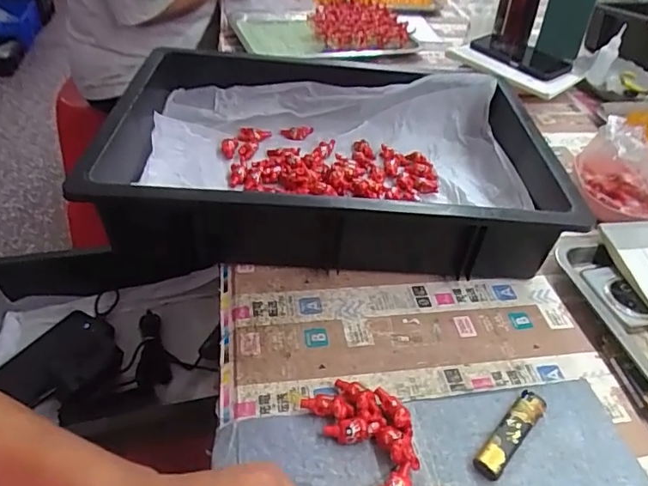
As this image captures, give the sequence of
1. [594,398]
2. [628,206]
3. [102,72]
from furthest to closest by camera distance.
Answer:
[102,72]
[628,206]
[594,398]

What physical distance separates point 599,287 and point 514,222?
136mm

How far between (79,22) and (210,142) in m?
0.811

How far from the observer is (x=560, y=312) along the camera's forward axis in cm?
47.8

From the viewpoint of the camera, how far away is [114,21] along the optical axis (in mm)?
1173

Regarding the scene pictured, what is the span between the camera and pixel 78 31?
1211mm

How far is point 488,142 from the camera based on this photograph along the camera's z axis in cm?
65.9

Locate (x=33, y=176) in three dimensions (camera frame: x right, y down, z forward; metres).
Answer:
(-1.045, -0.240, 1.877)

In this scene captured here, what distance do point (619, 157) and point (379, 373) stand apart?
13.59 inches

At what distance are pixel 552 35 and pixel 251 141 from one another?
600 mm

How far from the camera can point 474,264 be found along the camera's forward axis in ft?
1.566

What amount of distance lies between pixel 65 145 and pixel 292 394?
1.302 metres

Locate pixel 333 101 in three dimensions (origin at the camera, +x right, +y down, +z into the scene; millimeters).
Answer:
(13, -187, 678)

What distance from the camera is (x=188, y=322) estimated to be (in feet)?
2.587

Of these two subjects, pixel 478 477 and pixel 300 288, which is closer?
pixel 478 477

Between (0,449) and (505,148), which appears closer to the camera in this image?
(0,449)

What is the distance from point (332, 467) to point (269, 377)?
88 millimetres

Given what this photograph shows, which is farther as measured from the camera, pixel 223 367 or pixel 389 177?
pixel 389 177

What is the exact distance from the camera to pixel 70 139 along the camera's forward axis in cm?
140.5

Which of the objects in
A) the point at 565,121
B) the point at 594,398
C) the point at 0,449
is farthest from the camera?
the point at 565,121

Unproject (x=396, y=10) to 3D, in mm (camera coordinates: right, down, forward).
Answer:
(186, -598, 1311)

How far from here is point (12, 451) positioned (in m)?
0.309

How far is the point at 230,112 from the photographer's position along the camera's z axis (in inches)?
26.46
